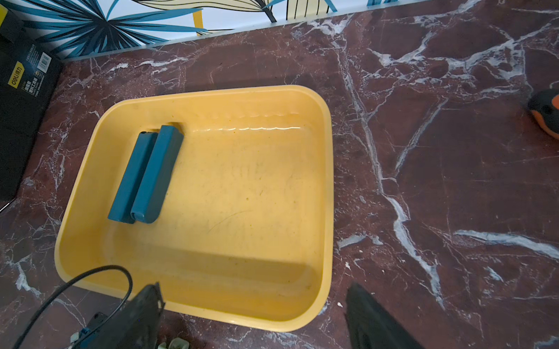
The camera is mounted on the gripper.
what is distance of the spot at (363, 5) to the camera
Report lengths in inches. 16.6in
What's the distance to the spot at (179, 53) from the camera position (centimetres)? 44.9cm
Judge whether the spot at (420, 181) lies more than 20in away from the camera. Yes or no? No
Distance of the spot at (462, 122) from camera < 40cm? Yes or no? Yes
